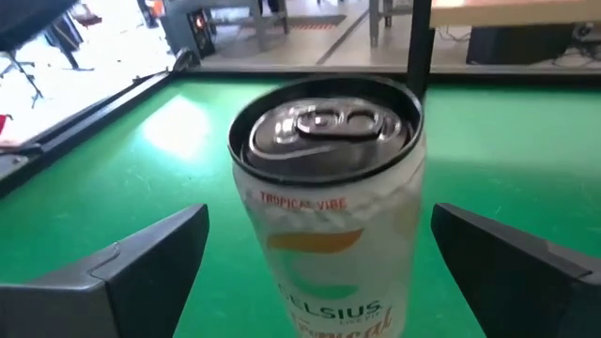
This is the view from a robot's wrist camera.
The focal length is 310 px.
State the lateral offset of the white canned beverage at <329, 216> with respect to the gripper tips. (Unit: mm) Use signs: + is right.
Answer: -3
How far does the white canned beverage at <329, 216> lie from the point of view of this shot in mm?
Answer: 81
I want to point straight at the white canned beverage at <329, 216>. In my camera view, up or down?
Answer: up
